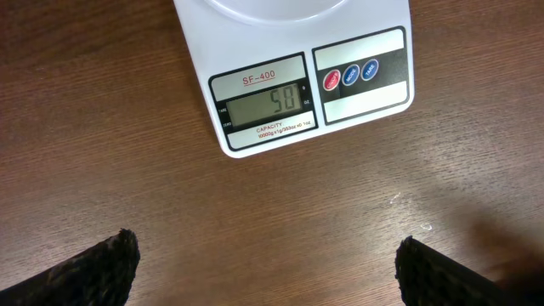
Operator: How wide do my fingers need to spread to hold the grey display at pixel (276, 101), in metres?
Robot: 0.017 metres
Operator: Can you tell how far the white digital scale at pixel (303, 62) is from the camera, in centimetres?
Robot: 19.0 centimetres
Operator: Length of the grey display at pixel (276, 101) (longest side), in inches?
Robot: 2.0 inches
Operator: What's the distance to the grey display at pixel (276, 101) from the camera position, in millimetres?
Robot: 196 millimetres
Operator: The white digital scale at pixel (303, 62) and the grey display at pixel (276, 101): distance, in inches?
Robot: 1.3 inches
